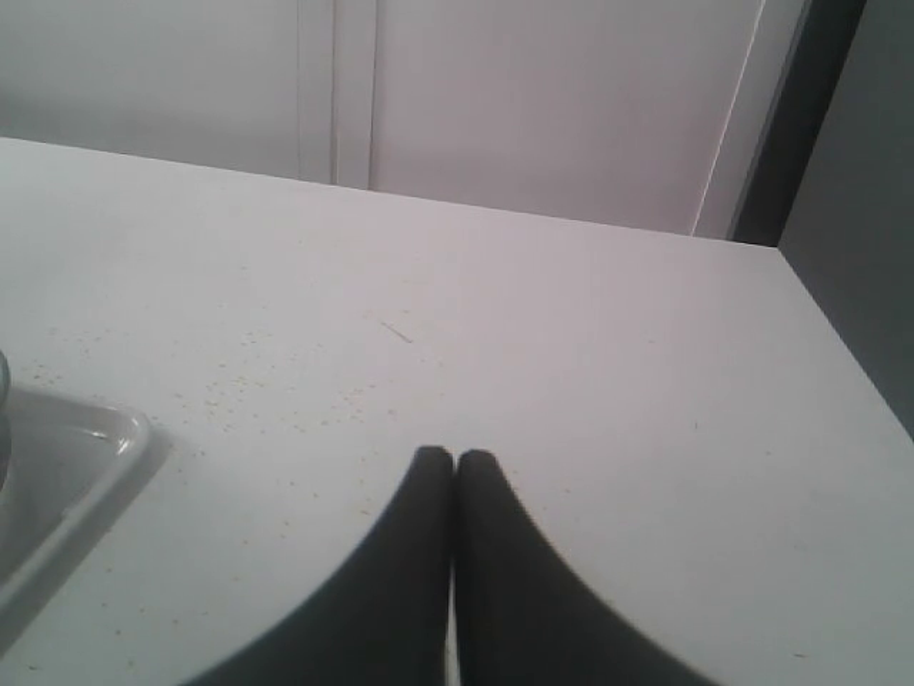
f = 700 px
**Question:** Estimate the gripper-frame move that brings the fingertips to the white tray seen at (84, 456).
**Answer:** 19.0cm to the left, 12.8cm down, 22.1cm forward

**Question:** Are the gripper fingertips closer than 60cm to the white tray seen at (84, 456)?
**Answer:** yes

